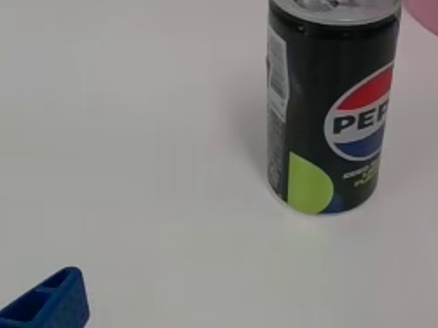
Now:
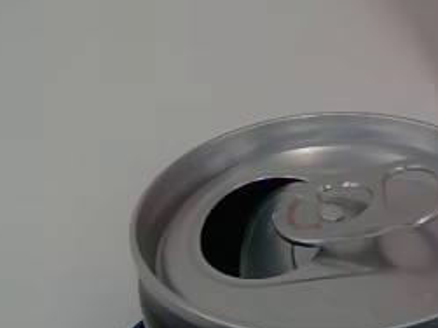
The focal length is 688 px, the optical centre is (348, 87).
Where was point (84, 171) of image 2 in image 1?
[199, 37]
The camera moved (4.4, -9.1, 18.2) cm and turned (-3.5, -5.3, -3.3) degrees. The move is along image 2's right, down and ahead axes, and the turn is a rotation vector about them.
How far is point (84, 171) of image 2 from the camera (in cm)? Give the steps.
Same point in image 1: (199, 37)
Lens distortion: small
With the camera's turn undone = (199, 37) rotated by (3.5, 5.3, 3.3) degrees = (268, -11)
Shift in x = 268 − 84 = 184 px
Pixels from centre = 268 − 348 = -80 px
Depth = (focal length × move right − pixels from centre × move ahead) ÷ shift = (688 × 4.4 − (-80) × 18.2) ÷ 184 = (3027.2 − (-1456)) ÷ 184 = 4483.2 ÷ 184 = 24.4 cm
